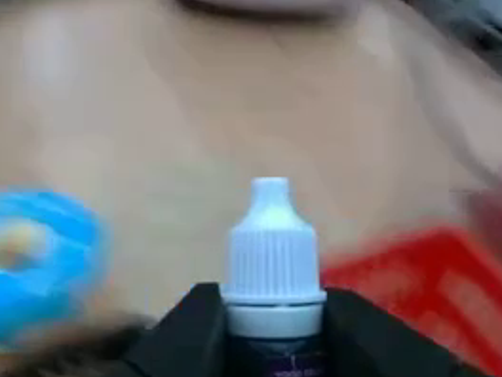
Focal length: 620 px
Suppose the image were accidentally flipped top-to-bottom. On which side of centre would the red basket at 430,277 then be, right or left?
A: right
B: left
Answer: A
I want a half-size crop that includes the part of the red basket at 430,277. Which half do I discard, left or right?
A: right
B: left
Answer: B
